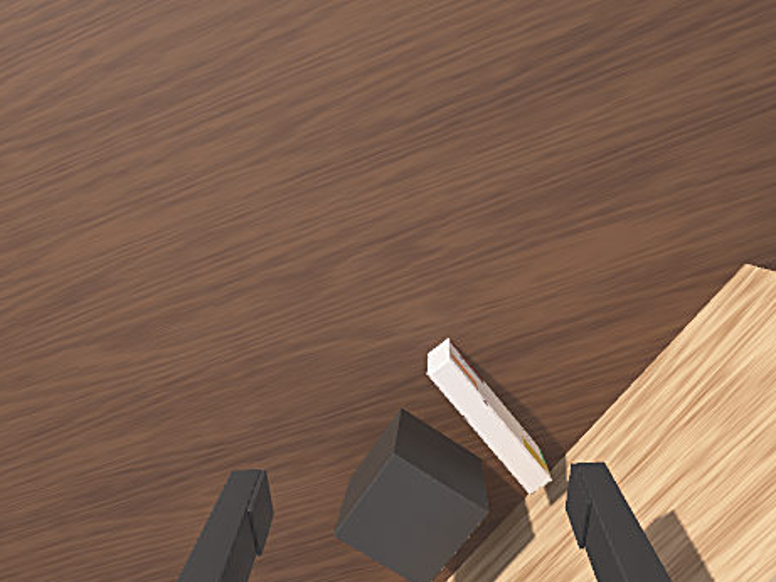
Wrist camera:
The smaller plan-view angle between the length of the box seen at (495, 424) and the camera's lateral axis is 50°.
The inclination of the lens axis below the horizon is 78°.
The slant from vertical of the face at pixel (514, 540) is 0°.
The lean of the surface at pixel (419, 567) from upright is 90°.
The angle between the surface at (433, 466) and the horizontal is 89°.
